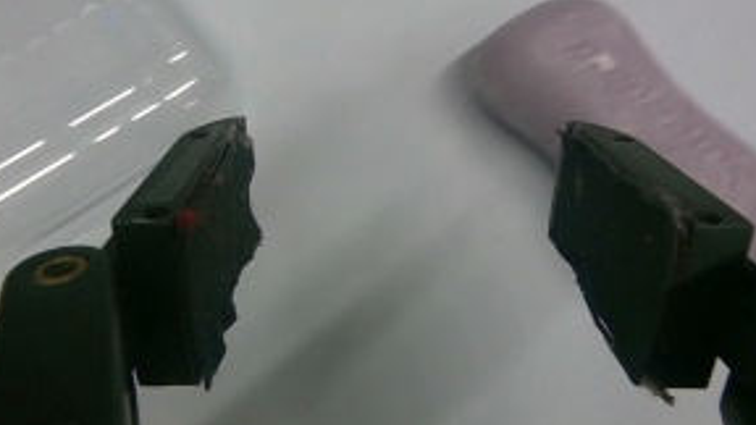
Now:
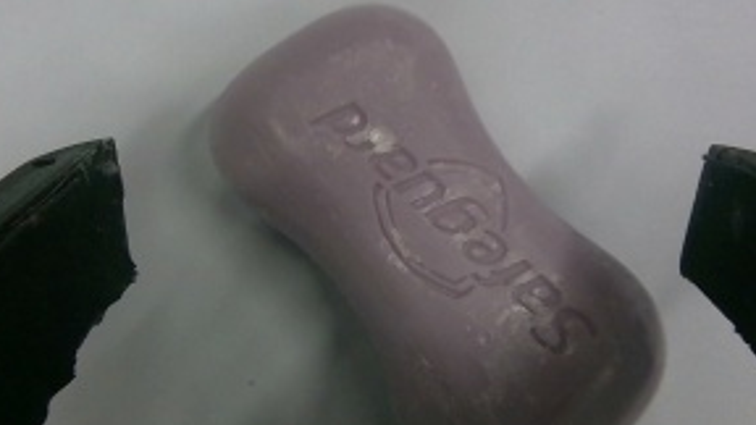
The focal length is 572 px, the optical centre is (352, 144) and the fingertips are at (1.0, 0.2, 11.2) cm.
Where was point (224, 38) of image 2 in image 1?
[458, 21]
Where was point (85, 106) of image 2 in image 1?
[370, 55]
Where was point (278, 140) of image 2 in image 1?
[539, 59]
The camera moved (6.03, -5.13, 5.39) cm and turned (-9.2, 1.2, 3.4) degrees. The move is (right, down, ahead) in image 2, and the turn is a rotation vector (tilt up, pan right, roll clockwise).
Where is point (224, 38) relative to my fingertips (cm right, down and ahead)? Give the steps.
In image 1: (458, 21)
Lens distortion: small
Without the rotation = (458, 21) rotated by (9.2, -1.2, -3.4) degrees = (440, -85)
Disparity in x = 440 - 224 = 216 px
Pixels from centre = 440 - 352 = 88 px
Depth = (focal length * move right - pixels from centre * move ahead) / disparity = (572 * 6.03 - 88 * 5.39) / 216 = (3449.16 - 474.32) / 216 = 2974.84 / 216 = 13.8 cm
Right of the camera = (x - centre x) * depth / focal length = (224 - 352) * 13.8 / 572 = -3.1 cm
Down from the camera = (y - centre y) * depth / focal length = (38 - 144) * 13.8 / 572 = -2.6 cm
Offset = (right, down, depth) - fingertips = (-3.1, -2.6, 13.8) - (1.0, 0.2, 11.2) = (-4.1, -2.8, 2.6) cm
Is that point where the fingertips would close? no
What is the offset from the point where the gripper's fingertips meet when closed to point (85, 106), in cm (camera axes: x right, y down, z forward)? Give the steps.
In image 1: (370, 55)
Lens distortion: small
Without the rotation = (370, 55) rotated by (9.2, -1.2, -3.4) degrees = (350, -43)
Disparity in x = 350 - 85 = 265 px
Pixels from centre = 350 - 352 = -2 px
Depth = (focal length * move right - pixels from centre * move ahead) / disparity = (572 * 6.03 - (-2) * 5.39) / 265 = (3449.16 - (-10.78)) / 265 = 3459.94 / 265 = 13.1 cm
Right of the camera = (x - centre x) * depth / focal length = (85 - 352) * 13.1 / 572 = -6.1 cm
Down from the camera = (y - centre y) * depth / focal length = (106 - 144) * 13.1 / 572 = -0.9 cm
Offset = (right, down, depth) - fingertips = (-6.1, -0.9, 13.1) - (1.0, 0.2, 11.2) = (-7.1, -1.1, 1.9) cm
Is that point where the fingertips would close? no
